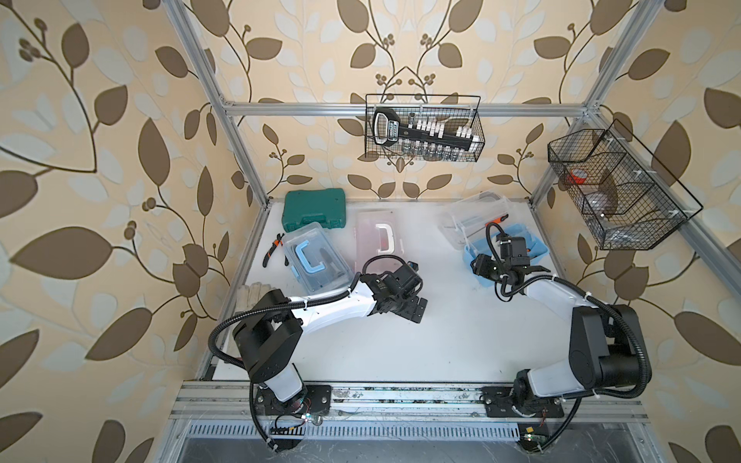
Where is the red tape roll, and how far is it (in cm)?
(577, 176), 81.9 cm
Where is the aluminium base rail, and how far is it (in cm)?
(218, 411), 73.3 cm
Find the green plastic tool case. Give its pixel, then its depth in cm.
(325, 206), 117.7 cm
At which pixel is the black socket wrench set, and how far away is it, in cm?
(420, 138), 86.1 cm
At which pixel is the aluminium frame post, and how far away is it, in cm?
(209, 76), 85.2 cm
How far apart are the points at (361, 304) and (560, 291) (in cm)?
39.1
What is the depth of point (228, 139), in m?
1.003
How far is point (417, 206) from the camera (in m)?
1.224
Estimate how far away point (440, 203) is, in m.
1.202
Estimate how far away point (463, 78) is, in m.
0.872
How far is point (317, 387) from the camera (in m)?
0.768
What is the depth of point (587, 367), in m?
0.451
